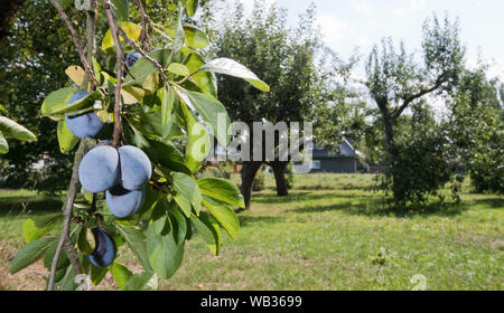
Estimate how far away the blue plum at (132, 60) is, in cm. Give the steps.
Edge pixels: (127, 65), (139, 53)
Real span ≈ 3.1 cm
Span in pixels = √((139 − 127)² + (65 − 53)²) = 17 px
Focal length ≈ 390 px
Distance = focal length × real span / span in pixels = 390 × 3.1 / 17 = 71.1 cm
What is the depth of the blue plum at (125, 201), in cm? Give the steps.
Edge pixels: (105, 201), (144, 201)
Real span ≈ 5.0 cm
Span in pixels = 144 − 105 = 39 px
Distance = focal length × real span / span in pixels = 390 × 5.0 / 39 = 50.0 cm
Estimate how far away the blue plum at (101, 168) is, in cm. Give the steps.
Edge pixels: (98, 145), (98, 192)
Real span ≈ 5.7 cm
Span in pixels = 192 − 145 = 47 px
Distance = focal length × real span / span in pixels = 390 × 5.7 / 47 = 47.3 cm
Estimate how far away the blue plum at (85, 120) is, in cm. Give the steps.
Edge pixels: (72, 94), (94, 136)
Real span ≈ 6.2 cm
Span in pixels = √((94 − 72)² + (136 − 94)²) = 47 px
Distance = focal length × real span / span in pixels = 390 × 6.2 / 47 = 51.4 cm
